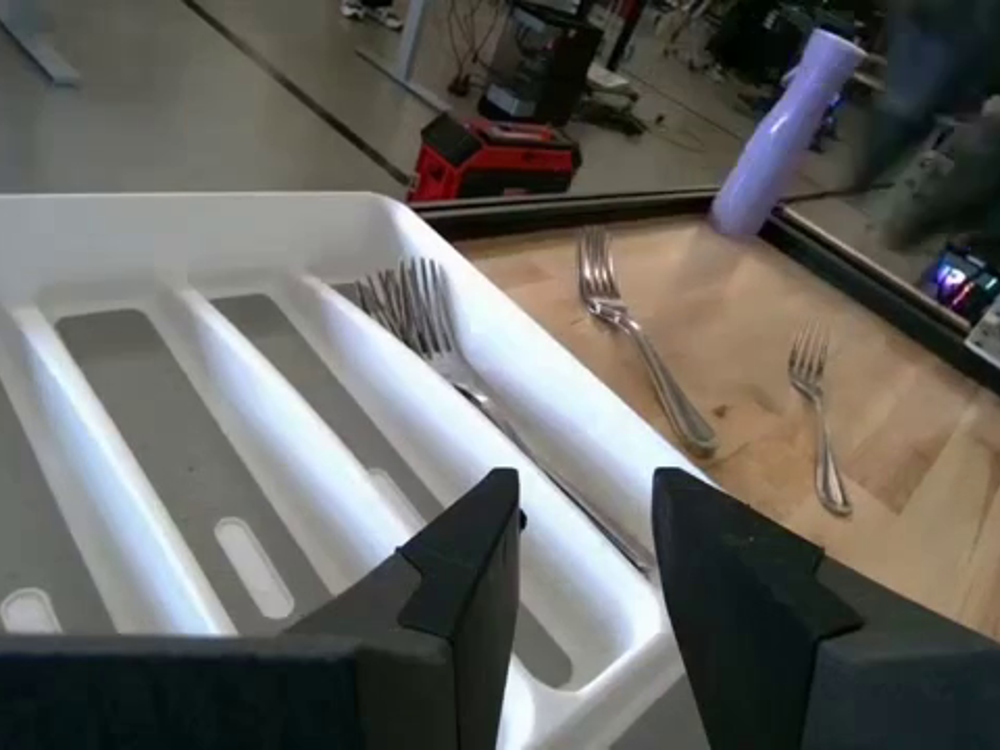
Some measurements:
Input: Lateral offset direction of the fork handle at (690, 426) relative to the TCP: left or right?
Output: right
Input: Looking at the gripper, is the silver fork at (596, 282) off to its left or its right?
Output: right
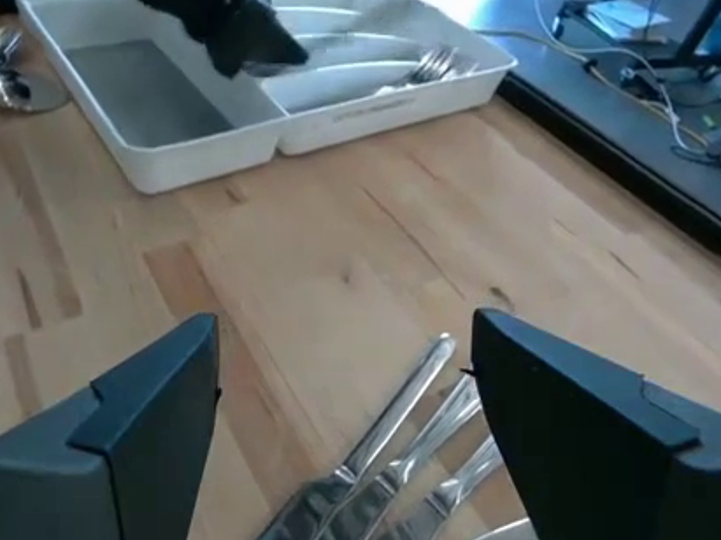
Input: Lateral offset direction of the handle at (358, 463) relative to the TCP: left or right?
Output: right
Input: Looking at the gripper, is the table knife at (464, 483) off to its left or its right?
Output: right
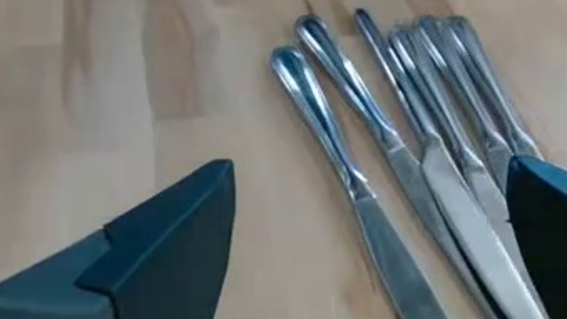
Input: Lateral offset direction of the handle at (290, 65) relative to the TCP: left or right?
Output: left
